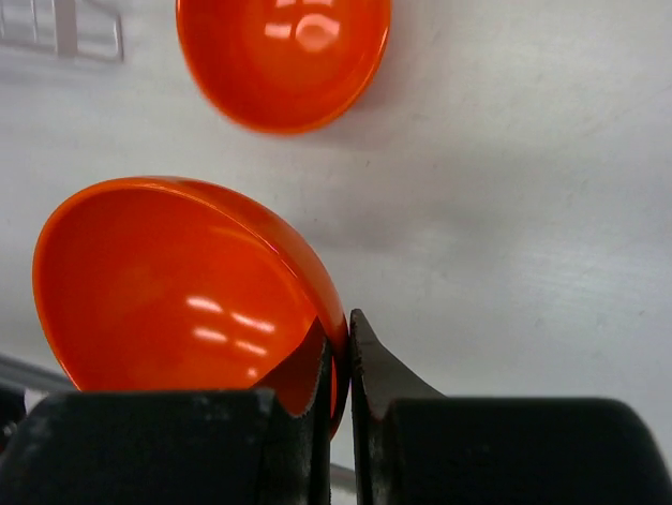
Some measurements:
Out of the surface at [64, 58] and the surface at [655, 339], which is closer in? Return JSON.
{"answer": "surface at [655, 339]"}
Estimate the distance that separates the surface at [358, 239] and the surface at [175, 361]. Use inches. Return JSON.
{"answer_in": 5.5}
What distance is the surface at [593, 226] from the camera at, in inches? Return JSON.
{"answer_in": 9.1}
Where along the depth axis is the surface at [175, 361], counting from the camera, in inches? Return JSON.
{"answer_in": 7.1}
